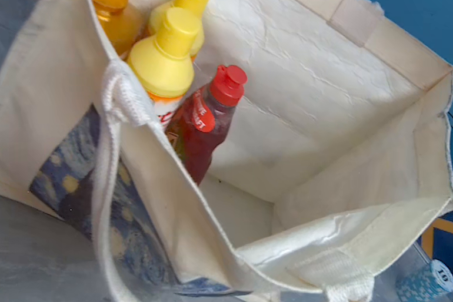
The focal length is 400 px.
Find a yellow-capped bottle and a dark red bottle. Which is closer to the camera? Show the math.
Yellow-capped bottle: pixel (158, 56), depth ≈ 31.2 cm
Dark red bottle: pixel (201, 120), depth ≈ 36.5 cm
Depths: 31.2 < 36.5
Closer: yellow-capped bottle
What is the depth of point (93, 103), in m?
0.273
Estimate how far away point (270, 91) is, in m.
0.416
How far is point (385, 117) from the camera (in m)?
0.384
